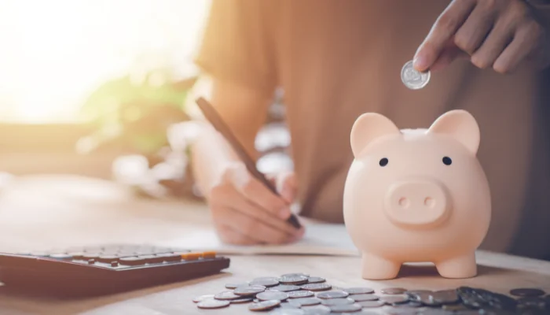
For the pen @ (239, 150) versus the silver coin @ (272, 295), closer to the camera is the silver coin.
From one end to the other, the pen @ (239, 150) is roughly 15.4cm.
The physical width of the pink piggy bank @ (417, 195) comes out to 11.3cm.
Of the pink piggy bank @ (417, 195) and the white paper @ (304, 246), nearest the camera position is the pink piggy bank.
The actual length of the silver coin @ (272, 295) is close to 2.3cm.
